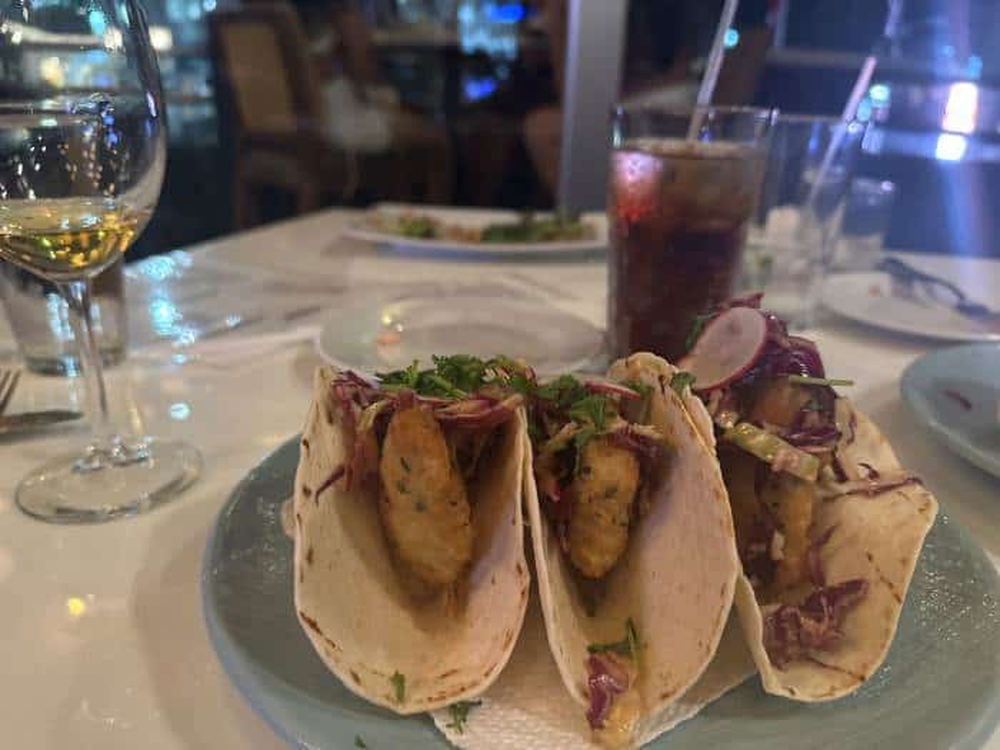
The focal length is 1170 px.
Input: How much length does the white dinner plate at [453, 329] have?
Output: Around 16.4 cm.
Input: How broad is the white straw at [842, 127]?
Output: Around 0.6 cm.
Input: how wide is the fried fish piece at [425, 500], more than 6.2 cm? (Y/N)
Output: N.
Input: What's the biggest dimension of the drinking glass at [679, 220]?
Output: Around 14.0 cm.
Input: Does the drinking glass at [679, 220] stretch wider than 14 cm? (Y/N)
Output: N.
